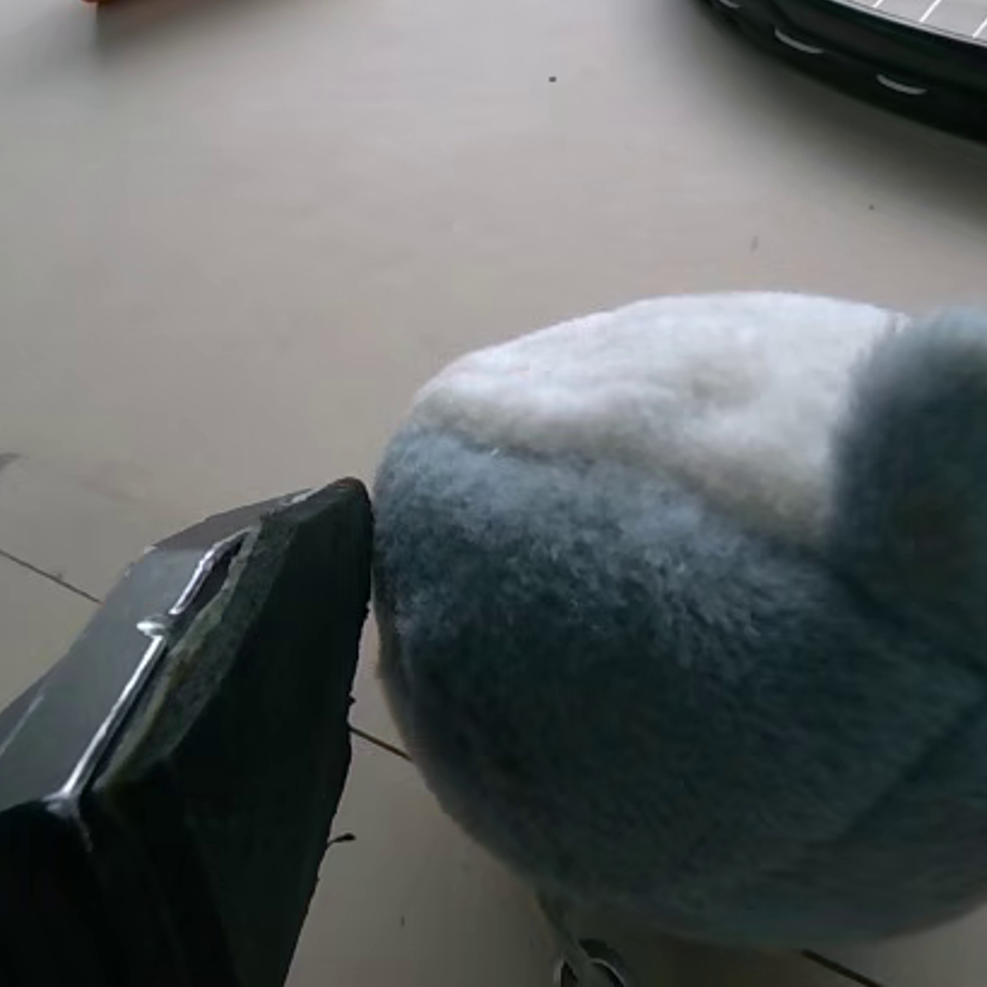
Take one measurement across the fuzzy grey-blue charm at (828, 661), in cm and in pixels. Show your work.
Actual size ≈ 5.6 cm
Opposite edges: (773, 295), (871, 938)
Size in the image = √((871 − 773)² + (938 − 295)²) = 650 px
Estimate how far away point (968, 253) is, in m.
0.16
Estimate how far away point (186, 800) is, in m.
0.06
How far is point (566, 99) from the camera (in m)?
0.22
